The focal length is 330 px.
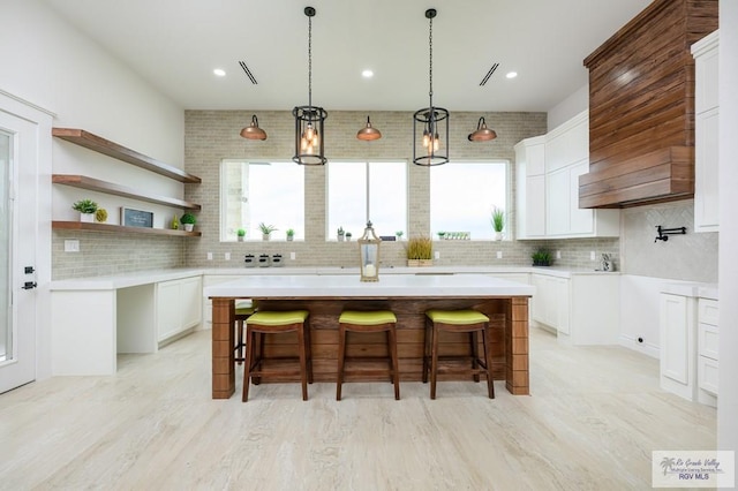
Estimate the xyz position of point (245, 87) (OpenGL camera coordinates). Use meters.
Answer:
(-1.74, 2.23, -4.68)

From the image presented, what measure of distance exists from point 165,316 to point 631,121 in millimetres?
5487

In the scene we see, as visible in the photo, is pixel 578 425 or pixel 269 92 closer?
pixel 578 425

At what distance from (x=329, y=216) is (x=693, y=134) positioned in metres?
4.47

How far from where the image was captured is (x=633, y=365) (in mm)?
3379

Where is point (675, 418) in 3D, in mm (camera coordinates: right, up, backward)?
(2133, -1209, -2318)

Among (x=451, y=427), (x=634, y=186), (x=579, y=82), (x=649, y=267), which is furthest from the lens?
(x=579, y=82)

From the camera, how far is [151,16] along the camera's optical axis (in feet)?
10.7

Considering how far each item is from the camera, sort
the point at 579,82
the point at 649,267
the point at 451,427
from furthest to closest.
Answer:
the point at 579,82 → the point at 649,267 → the point at 451,427

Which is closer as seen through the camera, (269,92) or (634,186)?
(634,186)

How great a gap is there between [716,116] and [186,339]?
230 inches

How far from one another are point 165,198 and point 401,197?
356cm

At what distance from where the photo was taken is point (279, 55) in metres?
3.91

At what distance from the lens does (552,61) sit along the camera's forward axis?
4066 millimetres

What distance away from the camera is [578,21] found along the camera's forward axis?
332 centimetres

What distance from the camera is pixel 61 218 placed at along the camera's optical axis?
324cm

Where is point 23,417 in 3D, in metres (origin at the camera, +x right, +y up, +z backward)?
(-2.43, -1.21, -2.34)

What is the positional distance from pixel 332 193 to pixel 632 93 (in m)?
4.06

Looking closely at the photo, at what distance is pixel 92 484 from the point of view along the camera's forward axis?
170cm

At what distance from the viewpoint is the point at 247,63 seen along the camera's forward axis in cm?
408

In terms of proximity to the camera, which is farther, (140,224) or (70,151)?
(140,224)

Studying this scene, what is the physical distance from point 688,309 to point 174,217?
6.07 metres

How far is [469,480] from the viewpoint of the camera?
173 centimetres
